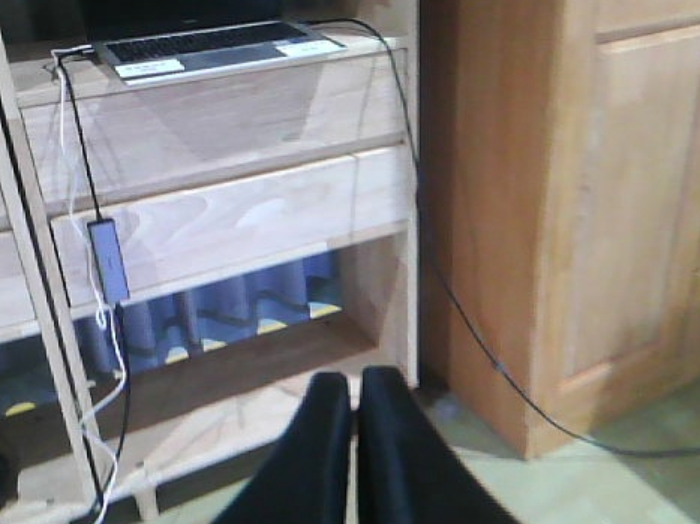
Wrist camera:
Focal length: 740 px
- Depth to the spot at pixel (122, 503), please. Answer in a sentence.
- Looking through the camera, the spot at pixel (122, 503) is about 4.4 ft away.
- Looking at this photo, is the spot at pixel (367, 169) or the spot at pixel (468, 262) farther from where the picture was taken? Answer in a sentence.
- In terms of distance to the camera, between the spot at pixel (367, 169) and the spot at pixel (468, 262) the larger belongs to the spot at pixel (468, 262).
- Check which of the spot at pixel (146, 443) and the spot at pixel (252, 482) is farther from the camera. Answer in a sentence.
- Measured from the camera, the farther of the spot at pixel (146, 443) and the spot at pixel (252, 482) is the spot at pixel (146, 443).
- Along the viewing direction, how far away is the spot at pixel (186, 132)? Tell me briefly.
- The depth of the spot at pixel (186, 132) is 3.3 ft.
